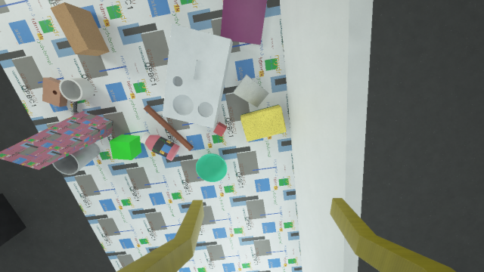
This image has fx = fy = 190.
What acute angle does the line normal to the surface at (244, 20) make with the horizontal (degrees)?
90
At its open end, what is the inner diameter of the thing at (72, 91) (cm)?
5
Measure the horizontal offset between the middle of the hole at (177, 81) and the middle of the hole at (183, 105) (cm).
5
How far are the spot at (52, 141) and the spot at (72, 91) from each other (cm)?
15
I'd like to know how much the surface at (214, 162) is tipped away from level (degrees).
0
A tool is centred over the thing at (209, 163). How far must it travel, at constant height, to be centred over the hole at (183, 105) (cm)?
19
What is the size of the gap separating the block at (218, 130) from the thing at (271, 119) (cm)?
4
